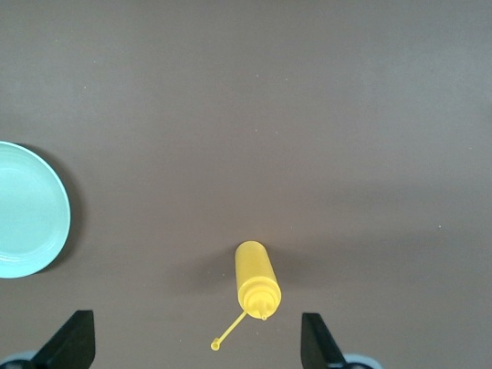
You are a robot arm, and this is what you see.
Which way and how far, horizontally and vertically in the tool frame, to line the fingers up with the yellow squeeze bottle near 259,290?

Right: 51 mm and down: 73 mm.

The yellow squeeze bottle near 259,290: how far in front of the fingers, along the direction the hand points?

211 mm.

